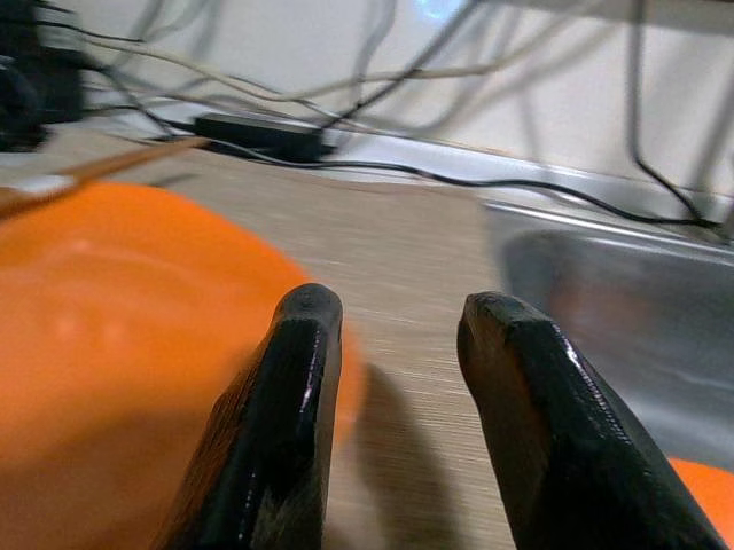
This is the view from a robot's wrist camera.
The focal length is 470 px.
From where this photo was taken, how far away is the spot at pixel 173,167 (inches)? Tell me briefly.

Maybe 14.5 in.

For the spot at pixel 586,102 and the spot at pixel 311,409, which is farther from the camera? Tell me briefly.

The spot at pixel 586,102 is farther.

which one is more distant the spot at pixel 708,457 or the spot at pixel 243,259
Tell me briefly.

The spot at pixel 708,457 is further.

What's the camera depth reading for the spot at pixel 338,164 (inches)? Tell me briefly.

The camera is 18.4 in from the spot at pixel 338,164.

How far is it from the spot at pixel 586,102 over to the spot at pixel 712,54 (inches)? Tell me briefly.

That's roughly 4.3 in.

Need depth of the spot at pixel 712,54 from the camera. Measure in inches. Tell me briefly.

Approximately 16.6 in.

